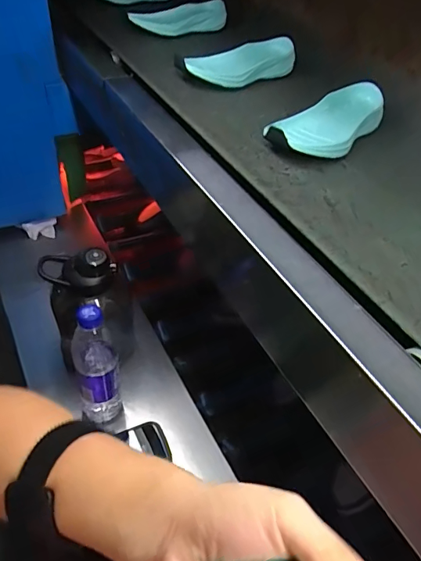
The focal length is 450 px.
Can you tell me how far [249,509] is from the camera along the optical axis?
0.200m

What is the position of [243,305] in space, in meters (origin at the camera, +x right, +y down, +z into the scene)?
(0.053, 0.040, 0.704)

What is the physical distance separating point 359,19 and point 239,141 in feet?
1.087

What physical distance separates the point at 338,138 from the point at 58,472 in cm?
44.6

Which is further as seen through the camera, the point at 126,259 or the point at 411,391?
the point at 126,259

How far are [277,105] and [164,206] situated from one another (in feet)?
1.853

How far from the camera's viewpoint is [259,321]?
0.697 metres

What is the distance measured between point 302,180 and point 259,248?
0.144 m

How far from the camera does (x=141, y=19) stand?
2.590 feet

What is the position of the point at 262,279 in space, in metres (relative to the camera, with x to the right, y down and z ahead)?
(0.078, -0.002, 0.671)

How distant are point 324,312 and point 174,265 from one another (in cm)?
77.5

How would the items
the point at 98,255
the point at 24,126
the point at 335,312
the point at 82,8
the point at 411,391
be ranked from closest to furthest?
the point at 411,391 → the point at 335,312 → the point at 98,255 → the point at 82,8 → the point at 24,126

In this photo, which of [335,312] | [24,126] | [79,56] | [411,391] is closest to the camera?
[411,391]

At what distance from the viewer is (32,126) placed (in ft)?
3.284

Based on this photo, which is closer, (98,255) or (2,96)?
(98,255)

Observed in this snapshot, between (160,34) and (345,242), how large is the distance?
597mm

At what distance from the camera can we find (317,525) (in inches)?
7.42

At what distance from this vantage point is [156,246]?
1149mm

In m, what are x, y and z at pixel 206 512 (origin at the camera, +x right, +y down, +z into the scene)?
(-0.002, 0.109, 0.208)

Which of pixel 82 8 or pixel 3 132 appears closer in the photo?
pixel 82 8

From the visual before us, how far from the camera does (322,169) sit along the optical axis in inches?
19.96

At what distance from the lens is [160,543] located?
0.213 metres

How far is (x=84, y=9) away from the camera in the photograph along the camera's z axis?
0.902 metres
